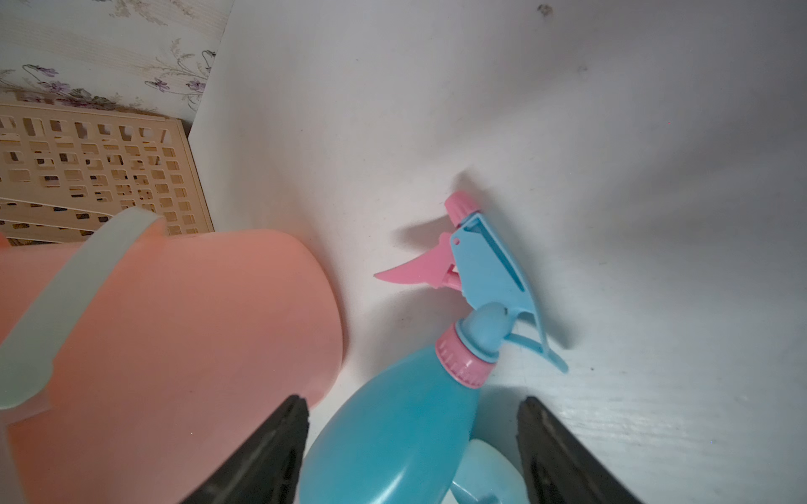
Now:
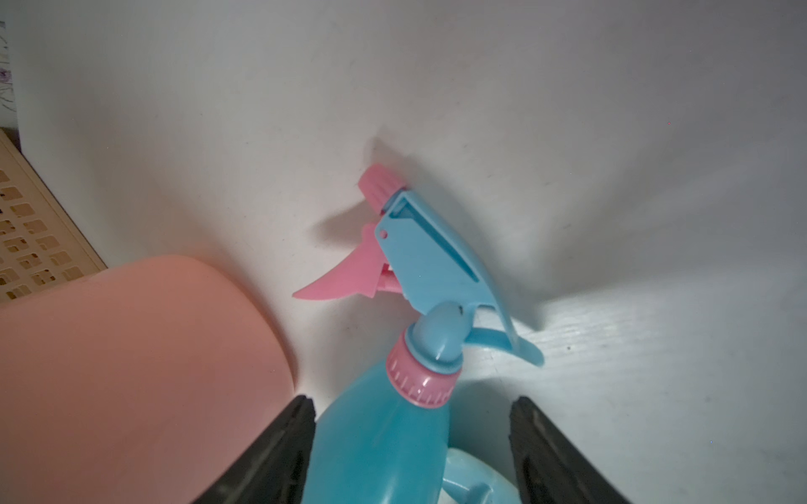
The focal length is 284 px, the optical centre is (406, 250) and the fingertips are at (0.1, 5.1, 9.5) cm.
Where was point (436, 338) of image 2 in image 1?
[481, 330]
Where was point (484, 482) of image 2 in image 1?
[494, 493]
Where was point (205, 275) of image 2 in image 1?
[299, 252]
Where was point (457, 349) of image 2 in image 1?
[496, 345]
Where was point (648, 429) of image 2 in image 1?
[657, 462]
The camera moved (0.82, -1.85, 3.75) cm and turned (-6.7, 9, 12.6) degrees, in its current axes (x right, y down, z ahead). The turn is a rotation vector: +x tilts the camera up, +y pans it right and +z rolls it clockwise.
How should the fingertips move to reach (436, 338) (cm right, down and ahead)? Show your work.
Match in image 1: (481, 330)
Lens distortion: small
Corrected for the turn = (481, 330) rotated by (6.7, -9, -12.6) degrees = (445, 281)
Shift in y = 281 - 338 = -57 px
Pixels from centre = 281 - 250 = 31 px
Depth = (focal length * move down - pixels from centre * move ahead) / shift = (284 * (-1.85) - 31 * 3.75) / (-57) = (-525.4 - 116.25) / (-57) = -641.65 / (-57) = 11.3 cm
Right of the camera ~ 1.2 cm
Down from the camera ~ 3.3 cm
From the fingertips = (right, down, depth) - fingertips = (1.2, 3.3, 11.3) - (0.1, 5.1, 9.5) = (1.1, -1.8, 1.8) cm
Would the fingertips close on that exact spot? no
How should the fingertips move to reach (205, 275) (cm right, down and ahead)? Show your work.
Match in image 1: (299, 252)
Lens distortion: small
Corrected for the turn = (299, 252) rotated by (6.7, -9, -12.6) degrees = (244, 248)
Shift in x = 244 - 205 = 39 px
Pixels from centre = 244 - 406 = -162 px
Depth = (focal length * move right - pixels from centre * move ahead) / shift = (284 * 0.82 - (-162) * 3.75) / 39 = (232.88 - (-607.5)) / 39 = 840.38 / 39 = 21.5 cm
Right of the camera ~ -15.3 cm
Down from the camera ~ 1.8 cm
From the fingertips = (right, down, depth) - fingertips = (-15.3, 1.8, 21.5) - (0.1, 5.1, 9.5) = (-15.4, -3.3, 12.0) cm
Would the fingertips close on that exact spot? no
